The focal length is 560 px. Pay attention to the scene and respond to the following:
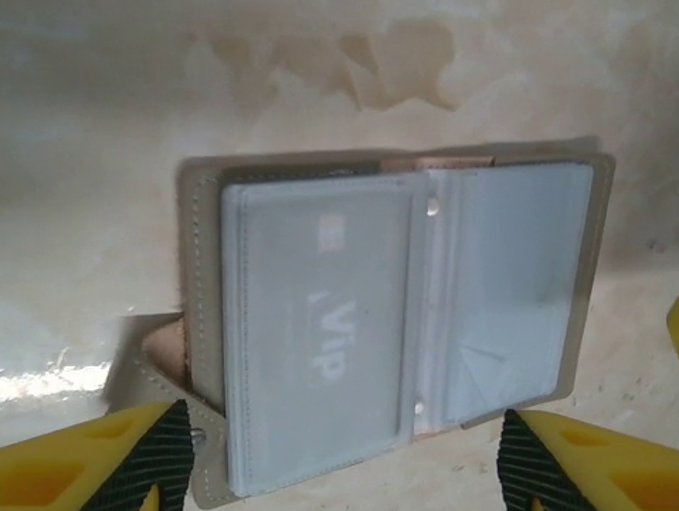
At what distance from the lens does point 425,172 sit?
17.3cm

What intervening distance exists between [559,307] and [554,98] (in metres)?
0.08

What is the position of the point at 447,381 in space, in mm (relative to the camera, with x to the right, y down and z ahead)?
(38, 44, 197)

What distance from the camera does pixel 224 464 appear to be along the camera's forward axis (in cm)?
16.6

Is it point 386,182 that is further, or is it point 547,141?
point 547,141

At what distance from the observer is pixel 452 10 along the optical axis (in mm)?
166

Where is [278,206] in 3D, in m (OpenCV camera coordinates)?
(-0.016, -0.013, 0.149)

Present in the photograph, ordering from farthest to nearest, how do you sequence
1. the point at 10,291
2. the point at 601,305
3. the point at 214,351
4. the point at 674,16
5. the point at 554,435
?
the point at 601,305 > the point at 674,16 > the point at 214,351 > the point at 10,291 > the point at 554,435

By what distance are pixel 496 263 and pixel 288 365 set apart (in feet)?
0.27

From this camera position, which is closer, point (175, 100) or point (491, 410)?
point (175, 100)

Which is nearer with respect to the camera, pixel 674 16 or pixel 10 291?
pixel 10 291

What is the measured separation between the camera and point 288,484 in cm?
17.6

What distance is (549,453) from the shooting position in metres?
0.08

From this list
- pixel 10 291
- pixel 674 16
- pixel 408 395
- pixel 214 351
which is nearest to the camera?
pixel 10 291

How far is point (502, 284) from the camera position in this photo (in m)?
0.20

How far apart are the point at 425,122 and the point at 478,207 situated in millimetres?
34

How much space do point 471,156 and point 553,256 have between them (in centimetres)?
5.3

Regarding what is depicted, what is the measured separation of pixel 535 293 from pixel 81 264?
0.15 meters

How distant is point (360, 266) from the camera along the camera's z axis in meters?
0.17

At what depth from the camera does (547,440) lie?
78 millimetres

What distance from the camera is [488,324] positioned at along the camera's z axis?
0.654 ft

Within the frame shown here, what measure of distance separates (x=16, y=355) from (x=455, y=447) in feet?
0.53

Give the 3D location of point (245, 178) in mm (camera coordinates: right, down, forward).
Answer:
(-25, -21, 149)
